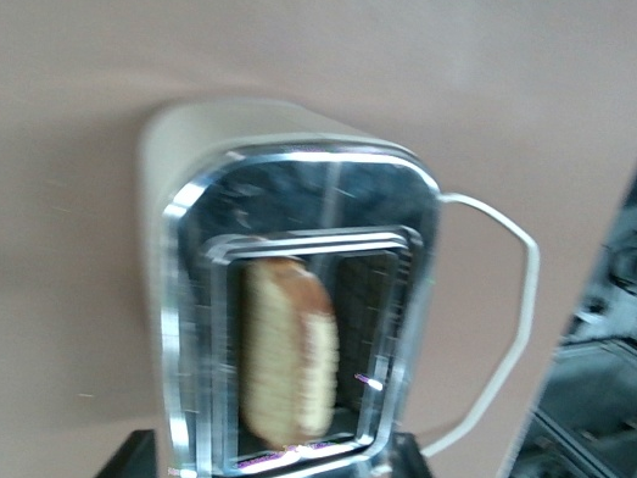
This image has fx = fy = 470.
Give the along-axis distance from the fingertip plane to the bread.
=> 0.063m.
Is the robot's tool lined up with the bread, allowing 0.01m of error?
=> No.
